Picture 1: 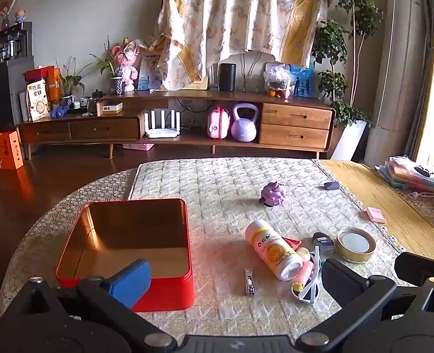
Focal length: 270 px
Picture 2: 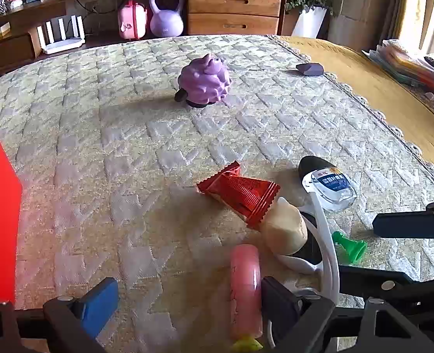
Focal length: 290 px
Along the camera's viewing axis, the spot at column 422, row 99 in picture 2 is 44 cm out.
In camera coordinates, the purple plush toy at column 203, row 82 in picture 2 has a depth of 27 cm.
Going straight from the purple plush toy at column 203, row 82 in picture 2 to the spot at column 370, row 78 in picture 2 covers 34 cm.
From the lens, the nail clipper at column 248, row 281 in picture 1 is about 37 cm away.
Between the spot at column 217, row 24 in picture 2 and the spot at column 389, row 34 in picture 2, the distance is 99 cm.
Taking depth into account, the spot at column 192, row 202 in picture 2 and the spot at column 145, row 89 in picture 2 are 18 cm apart.
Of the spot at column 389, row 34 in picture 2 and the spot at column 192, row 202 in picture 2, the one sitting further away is the spot at column 389, row 34 in picture 2.
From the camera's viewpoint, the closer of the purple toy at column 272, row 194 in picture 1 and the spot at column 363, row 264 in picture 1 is the spot at column 363, row 264 in picture 1.
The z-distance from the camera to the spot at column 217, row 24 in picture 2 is 142 cm.
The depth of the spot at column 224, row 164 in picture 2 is 24 cm.
